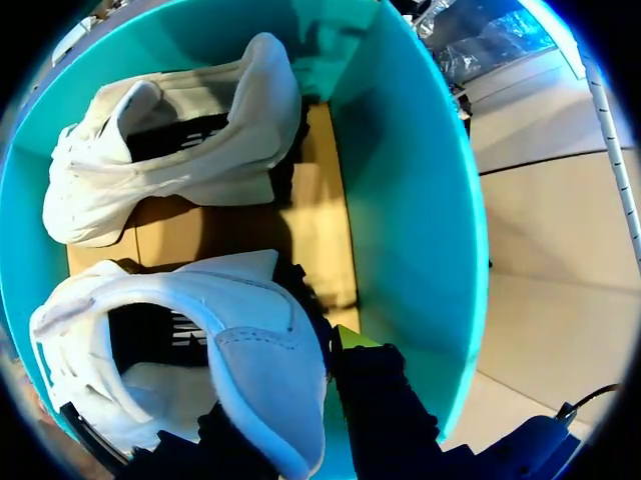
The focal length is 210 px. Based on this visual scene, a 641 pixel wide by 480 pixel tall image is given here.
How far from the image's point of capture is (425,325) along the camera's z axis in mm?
107

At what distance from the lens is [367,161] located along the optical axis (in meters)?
0.146

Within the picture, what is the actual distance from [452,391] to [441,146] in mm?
128

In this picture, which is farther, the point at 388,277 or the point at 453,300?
the point at 388,277

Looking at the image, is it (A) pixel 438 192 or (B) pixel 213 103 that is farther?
(B) pixel 213 103

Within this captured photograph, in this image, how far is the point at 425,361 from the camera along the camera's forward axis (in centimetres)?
10.6

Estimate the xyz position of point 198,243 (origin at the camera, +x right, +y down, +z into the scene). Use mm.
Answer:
(-106, -1, 167)

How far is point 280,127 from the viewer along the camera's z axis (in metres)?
0.097

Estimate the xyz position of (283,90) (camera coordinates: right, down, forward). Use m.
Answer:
(-0.016, -0.070, 0.076)

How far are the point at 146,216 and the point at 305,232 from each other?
0.159 meters

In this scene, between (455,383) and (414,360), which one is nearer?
(455,383)

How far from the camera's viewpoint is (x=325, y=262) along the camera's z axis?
193 millimetres

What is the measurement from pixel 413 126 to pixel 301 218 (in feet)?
0.402

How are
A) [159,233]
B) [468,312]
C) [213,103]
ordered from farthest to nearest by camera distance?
[159,233]
[213,103]
[468,312]

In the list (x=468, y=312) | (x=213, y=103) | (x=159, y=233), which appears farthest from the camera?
(x=159, y=233)

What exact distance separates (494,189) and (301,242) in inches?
52.55

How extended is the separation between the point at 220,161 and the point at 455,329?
0.149m

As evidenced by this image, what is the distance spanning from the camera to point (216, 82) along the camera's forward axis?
0.309 ft

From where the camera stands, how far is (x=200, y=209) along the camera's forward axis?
0.546 ft

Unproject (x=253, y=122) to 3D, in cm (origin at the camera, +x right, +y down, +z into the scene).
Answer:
(-3.0, -5.6, 8.2)

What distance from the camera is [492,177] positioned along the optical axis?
0.891 m

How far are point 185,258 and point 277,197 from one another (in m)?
0.101

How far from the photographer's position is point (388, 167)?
123mm
